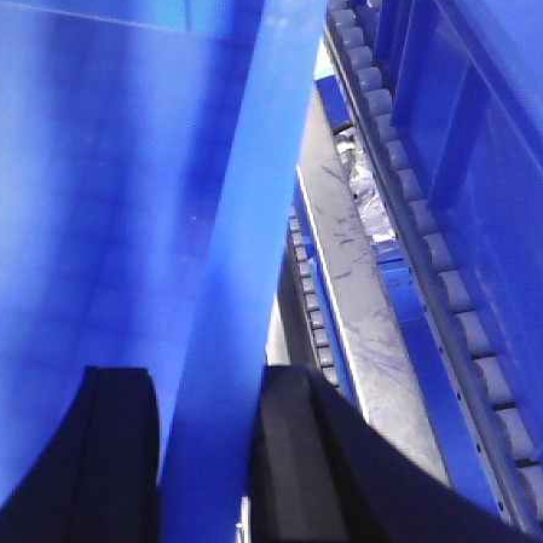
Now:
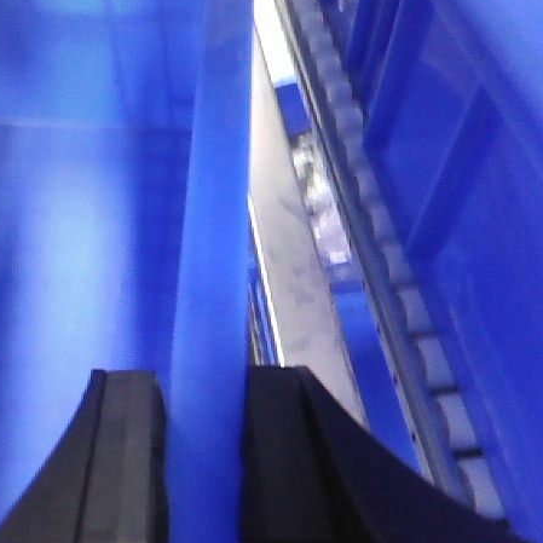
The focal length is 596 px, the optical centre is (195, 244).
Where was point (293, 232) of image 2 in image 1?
[334, 191]
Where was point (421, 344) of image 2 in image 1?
[443, 273]
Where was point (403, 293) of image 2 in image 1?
[428, 235]
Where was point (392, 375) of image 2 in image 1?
[420, 298]
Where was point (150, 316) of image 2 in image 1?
hidden
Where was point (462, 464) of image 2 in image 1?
[477, 360]
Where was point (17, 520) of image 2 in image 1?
on the gripper
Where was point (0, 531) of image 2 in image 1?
on the gripper
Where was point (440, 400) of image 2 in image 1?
[460, 315]
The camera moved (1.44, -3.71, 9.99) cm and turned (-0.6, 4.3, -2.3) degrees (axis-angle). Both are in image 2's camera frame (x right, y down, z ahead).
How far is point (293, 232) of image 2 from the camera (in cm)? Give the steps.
Match in image 1: (334, 191)
Lens distortion: small
With the camera's turn undone = (334, 191) rotated by (0.6, -4.3, 2.3) degrees = (290, 190)
Parallax in y = 190 - 232 = -42 px
Pixels from centre = 190 - 244 = -54 px
Depth = (focal length * move down - pixels from centre * move ahead) / parallax = (596 * (-3.71) - (-54) * 9.99) / (-42) = (-2211.16 - (-539.46)) / (-42) = -1671.7 / (-42) = 39.8 cm
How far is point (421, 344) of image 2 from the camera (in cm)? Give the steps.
Match in image 1: (443, 273)
Lens distortion: small
With the camera's turn undone = (443, 273) rotated by (0.6, -4.3, 2.3) degrees = (391, 275)
Parallax in y = 275 - 344 = -69 px
Pixels from centre = 275 - 244 = 31 px
Depth = (focal length * move down - pixels from centre * move ahead) / parallax = (596 * (-3.71) - 31 * 9.99) / (-69) = (-2211.16 - 309.69) / (-69) = -2520.85 / (-69) = 36.5 cm
